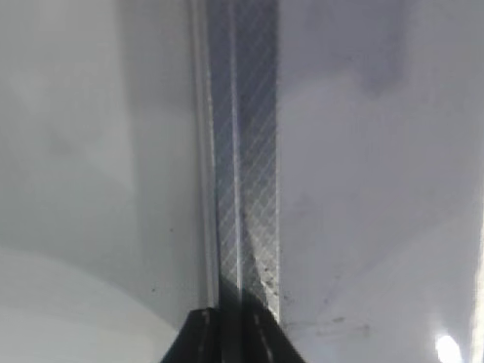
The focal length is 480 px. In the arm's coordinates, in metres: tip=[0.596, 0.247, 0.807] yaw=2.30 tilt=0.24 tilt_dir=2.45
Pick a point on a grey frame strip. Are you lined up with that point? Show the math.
Grey frame strip: at (246, 146)
Going straight down, the gripper lands at: (230, 344)
Error right in the image ≈ 0.003 m
Error up in the image ≈ 0.050 m
Image right, in the arm's axes = (cos(yaw), sin(yaw)) = (cos(2.30), sin(2.30)) = (-0.666, 0.746)
Image up, in the arm's axes = (-sin(yaw), cos(yaw)) = (-0.746, -0.666)
Move = error right × image right + error up × image up = 0.003 × (-0.666, 0.746) + 0.050 × (-0.746, -0.666) = (-0.039, -0.031) m
Goal = tip + move = (0.596, 0.247) + (-0.039, -0.031) = (0.557, 0.216) m
Length of the move = √((-0.039)² + (-0.031)²) = 0.050 m
Lined up (within 0.02 m)? 0.050 ≥ 0.02, so no
